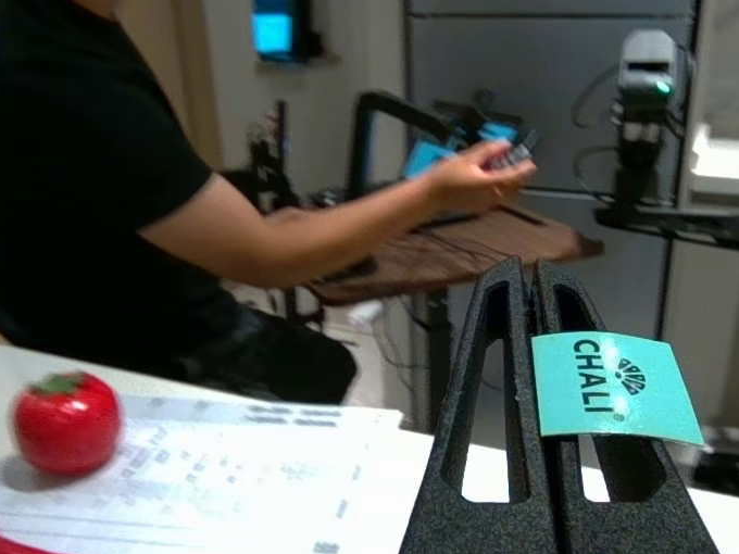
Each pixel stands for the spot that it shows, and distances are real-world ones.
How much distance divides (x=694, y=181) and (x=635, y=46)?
609mm

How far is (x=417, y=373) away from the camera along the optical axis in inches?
62.62

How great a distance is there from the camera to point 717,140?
182.0 centimetres

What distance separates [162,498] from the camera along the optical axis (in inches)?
20.91

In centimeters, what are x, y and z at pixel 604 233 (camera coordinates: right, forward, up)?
(56.3, 163.6, 10.6)

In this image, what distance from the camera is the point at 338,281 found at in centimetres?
109.3

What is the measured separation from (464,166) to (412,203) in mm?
82

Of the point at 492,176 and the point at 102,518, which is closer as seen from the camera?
the point at 102,518

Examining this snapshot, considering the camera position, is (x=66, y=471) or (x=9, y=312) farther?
(x=9, y=312)

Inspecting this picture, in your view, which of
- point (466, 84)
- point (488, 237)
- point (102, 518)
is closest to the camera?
point (102, 518)

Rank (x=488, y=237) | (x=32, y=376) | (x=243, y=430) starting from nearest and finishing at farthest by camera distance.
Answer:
(x=243, y=430), (x=32, y=376), (x=488, y=237)

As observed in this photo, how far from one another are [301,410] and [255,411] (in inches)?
1.60

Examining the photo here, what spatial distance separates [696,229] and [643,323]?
1.820 feet

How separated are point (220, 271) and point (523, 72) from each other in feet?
3.045

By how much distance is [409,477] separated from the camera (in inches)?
21.09

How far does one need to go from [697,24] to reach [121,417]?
1.344m

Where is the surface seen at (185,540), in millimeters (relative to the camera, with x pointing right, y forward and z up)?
(-122, 486, -178)

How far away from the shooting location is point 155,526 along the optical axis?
1.649 feet

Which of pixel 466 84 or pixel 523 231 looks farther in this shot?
pixel 466 84

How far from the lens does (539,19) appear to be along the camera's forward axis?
1496 mm

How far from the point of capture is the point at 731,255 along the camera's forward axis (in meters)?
1.540

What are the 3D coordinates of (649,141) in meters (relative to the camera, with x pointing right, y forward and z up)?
(0.477, 1.163, 0.232)

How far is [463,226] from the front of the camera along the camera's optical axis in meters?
1.311
